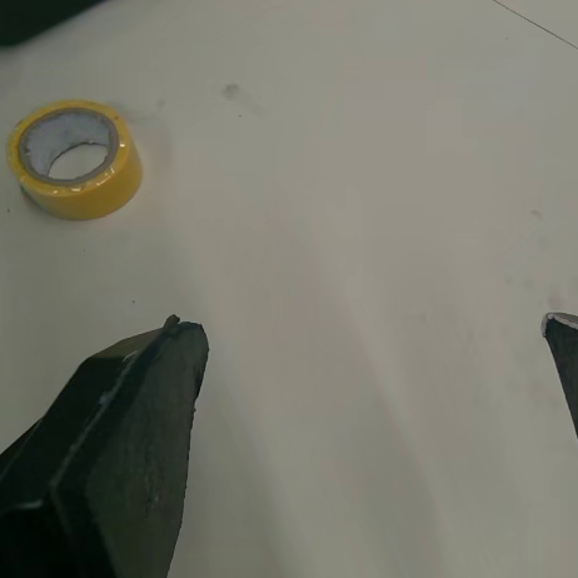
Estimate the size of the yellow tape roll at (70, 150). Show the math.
Real span ≈ 5.2 cm
Endpoints: (47, 105), (103, 216)
Span in the image = √((103 - 47)² + (216 - 105)²) = 124 px
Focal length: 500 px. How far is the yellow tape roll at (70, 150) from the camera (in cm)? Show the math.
Depth = focal length · real span / span in the image = 500 · 5.2 / 124 = 21.0 cm
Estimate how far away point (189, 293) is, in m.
0.189
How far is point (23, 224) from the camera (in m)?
0.196
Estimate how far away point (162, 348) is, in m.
0.079
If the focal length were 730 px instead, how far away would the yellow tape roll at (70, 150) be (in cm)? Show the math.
Depth = focal length · real span / span in the image = 730 · 5.2 / 124 = 30.6 cm
